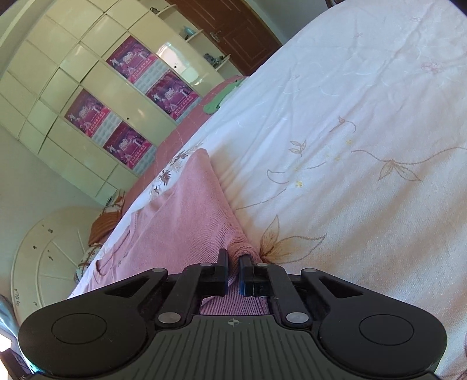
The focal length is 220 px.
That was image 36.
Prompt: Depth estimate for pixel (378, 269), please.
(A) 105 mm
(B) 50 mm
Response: (A) 105 mm

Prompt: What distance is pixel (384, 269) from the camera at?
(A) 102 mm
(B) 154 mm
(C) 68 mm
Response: (A) 102 mm

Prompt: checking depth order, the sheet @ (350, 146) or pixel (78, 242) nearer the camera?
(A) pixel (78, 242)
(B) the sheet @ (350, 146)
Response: (B) the sheet @ (350, 146)

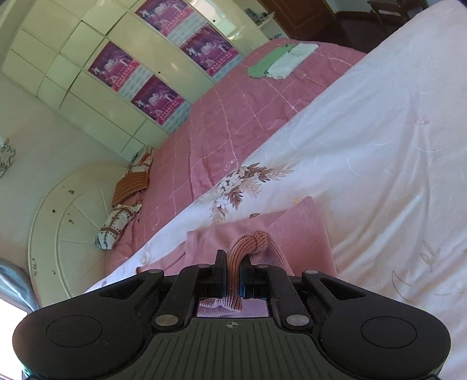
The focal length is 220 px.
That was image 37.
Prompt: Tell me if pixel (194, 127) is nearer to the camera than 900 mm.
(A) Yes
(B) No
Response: (B) No

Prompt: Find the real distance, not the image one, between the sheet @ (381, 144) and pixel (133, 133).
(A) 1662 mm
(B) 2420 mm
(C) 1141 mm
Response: (B) 2420 mm

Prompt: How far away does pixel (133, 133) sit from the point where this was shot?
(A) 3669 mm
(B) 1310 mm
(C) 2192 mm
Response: (C) 2192 mm

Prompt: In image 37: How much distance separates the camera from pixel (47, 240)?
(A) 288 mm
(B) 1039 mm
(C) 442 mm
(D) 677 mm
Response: (B) 1039 mm

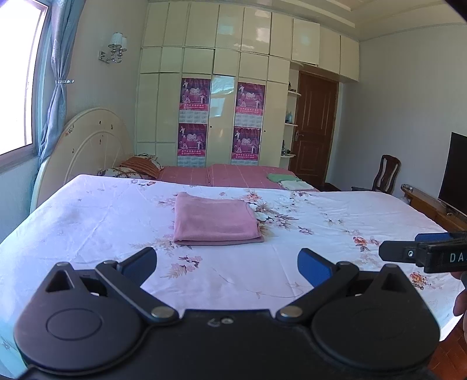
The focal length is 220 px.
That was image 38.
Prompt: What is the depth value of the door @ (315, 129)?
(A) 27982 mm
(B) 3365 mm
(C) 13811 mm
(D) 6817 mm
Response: (B) 3365 mm

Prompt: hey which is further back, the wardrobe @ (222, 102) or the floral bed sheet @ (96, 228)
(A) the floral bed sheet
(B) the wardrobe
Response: (B) the wardrobe

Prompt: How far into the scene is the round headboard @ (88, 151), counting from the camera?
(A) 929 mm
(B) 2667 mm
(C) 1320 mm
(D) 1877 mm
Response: (C) 1320 mm

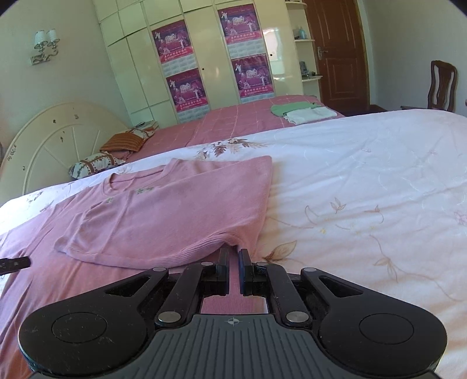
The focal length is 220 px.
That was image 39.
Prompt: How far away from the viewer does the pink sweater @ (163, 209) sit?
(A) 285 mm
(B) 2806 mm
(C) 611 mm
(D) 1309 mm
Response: (A) 285 mm

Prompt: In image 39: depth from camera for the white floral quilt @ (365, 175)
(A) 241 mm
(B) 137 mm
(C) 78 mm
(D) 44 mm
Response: (A) 241 mm

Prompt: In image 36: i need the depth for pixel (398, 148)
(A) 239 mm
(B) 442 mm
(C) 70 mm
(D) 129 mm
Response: (D) 129 mm

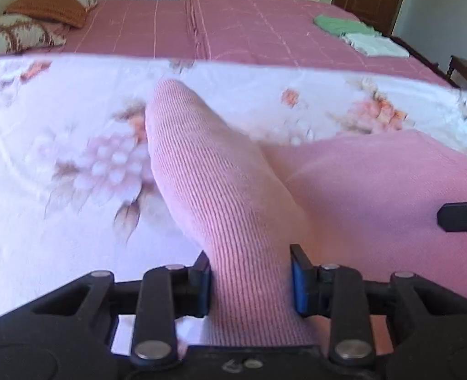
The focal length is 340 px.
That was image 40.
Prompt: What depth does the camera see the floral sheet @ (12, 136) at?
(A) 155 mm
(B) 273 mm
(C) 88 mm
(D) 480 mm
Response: (B) 273 mm

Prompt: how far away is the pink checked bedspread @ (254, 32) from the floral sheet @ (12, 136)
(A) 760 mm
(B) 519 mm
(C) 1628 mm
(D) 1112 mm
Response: (D) 1112 mm

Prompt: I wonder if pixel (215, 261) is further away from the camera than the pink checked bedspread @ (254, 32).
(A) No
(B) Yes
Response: (A) No

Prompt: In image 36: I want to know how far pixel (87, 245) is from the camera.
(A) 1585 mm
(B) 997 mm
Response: (A) 1585 mm

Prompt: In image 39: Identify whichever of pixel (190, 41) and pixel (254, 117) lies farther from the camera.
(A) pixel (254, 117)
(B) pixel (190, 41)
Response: (B) pixel (190, 41)

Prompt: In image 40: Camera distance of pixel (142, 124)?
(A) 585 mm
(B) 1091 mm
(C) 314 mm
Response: (C) 314 mm

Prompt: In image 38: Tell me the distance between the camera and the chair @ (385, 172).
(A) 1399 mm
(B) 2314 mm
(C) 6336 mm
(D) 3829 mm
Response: (B) 2314 mm

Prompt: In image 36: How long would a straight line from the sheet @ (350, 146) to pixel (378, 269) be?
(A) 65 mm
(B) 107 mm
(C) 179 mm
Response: (B) 107 mm

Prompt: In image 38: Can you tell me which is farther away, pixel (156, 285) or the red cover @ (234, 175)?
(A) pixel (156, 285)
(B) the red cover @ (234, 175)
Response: (B) the red cover @ (234, 175)

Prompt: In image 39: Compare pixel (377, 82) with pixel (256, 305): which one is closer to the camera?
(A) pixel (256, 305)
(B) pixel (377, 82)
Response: (A) pixel (256, 305)

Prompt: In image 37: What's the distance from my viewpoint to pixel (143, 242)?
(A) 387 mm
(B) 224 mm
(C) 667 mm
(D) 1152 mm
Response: (D) 1152 mm

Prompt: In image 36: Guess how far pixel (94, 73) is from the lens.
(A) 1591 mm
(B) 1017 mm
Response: (A) 1591 mm

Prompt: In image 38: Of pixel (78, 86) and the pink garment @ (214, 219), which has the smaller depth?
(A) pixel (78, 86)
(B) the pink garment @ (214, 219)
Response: (B) the pink garment @ (214, 219)

